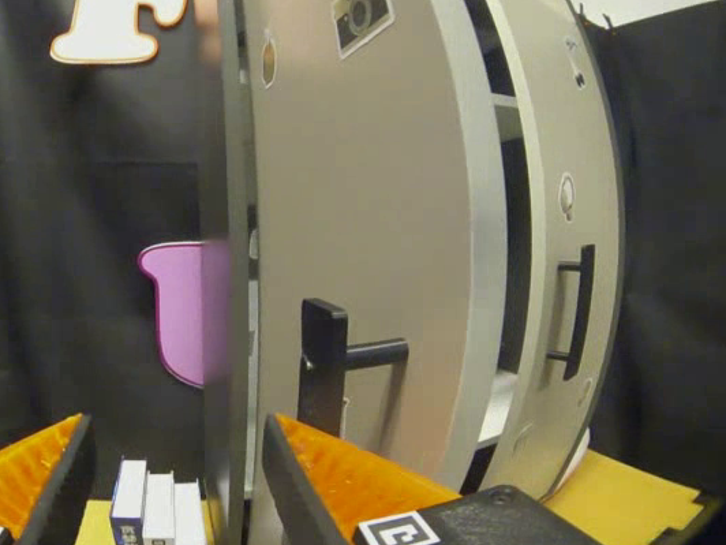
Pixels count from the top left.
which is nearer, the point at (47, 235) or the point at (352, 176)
the point at (352, 176)
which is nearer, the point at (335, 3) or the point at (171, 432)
the point at (335, 3)
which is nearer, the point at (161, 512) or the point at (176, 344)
the point at (161, 512)
